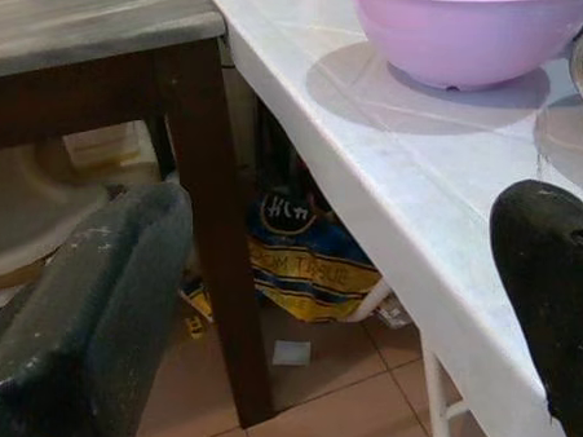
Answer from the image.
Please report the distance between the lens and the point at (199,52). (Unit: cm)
It's about 46.6 cm away.
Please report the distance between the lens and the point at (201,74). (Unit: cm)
It's about 48.1 cm away.
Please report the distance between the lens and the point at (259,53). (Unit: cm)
It's about 37.3 cm away.
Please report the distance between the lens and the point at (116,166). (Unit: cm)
It's about 99.2 cm away.
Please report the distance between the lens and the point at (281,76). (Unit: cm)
It's about 33.6 cm away.
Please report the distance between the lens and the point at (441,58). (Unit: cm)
It's about 27.0 cm away.
